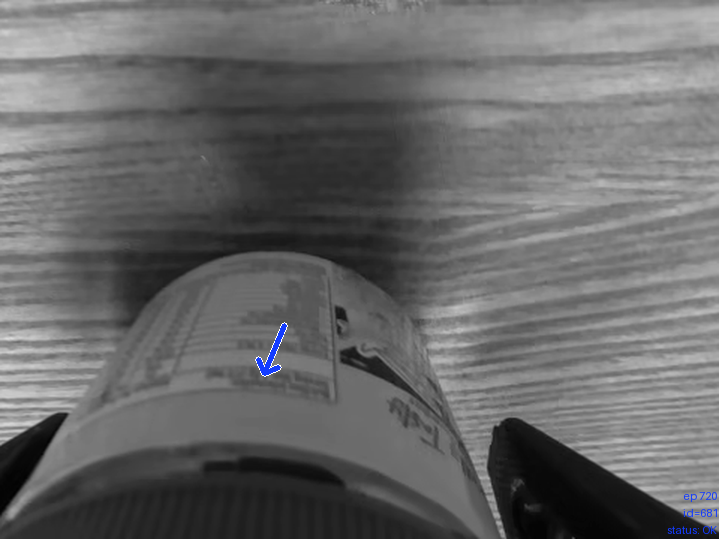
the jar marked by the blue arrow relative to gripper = Left by 0.1 inches, up by 1.2 inches and back by 0.7 inches
